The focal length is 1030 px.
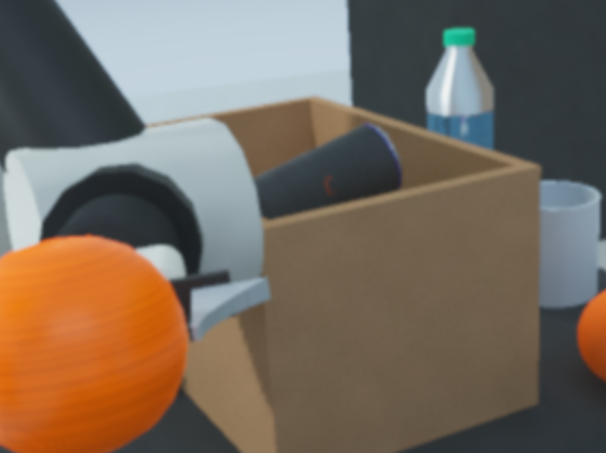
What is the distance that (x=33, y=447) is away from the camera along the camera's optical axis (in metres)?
0.30

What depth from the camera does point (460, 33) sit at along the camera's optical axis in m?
1.03

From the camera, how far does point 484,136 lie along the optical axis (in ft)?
3.44

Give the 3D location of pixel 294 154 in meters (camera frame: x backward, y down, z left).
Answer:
(-0.907, -0.064, 0.008)

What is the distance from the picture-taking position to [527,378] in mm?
706

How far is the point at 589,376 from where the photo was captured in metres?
0.75

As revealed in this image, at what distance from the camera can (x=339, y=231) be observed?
60.2 cm

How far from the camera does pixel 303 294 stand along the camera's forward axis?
1.974 feet

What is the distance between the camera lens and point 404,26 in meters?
2.82

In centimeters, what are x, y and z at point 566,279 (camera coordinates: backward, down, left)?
(-85.9, 4.3, -21.7)

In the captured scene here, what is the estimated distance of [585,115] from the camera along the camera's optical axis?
2.78m
